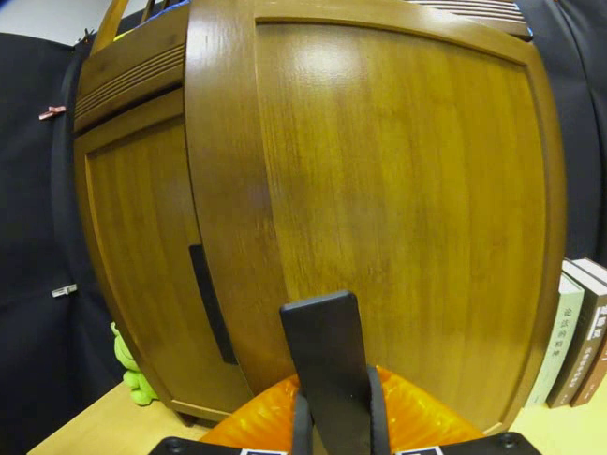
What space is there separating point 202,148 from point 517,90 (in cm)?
22.0

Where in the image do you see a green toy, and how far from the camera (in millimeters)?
(132, 373), 500 millimeters

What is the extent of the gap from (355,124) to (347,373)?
5.20 inches

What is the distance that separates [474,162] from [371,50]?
98mm

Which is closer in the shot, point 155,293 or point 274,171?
point 274,171

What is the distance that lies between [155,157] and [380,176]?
253 millimetres

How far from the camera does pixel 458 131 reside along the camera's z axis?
6.04 inches

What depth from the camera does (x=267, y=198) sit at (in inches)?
5.10

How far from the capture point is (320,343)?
112mm

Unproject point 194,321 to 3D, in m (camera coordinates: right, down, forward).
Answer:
(-0.133, 0.125, 0.324)

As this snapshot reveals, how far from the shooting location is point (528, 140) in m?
0.17

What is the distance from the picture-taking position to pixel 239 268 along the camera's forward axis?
130 mm

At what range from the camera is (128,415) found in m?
0.46

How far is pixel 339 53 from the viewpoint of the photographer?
13.1cm

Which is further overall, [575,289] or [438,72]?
[575,289]

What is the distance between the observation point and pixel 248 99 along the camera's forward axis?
0.12 metres

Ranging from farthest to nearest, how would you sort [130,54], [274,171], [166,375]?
[166,375] → [130,54] → [274,171]

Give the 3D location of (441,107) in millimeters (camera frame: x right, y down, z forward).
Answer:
(79, -82, 149)
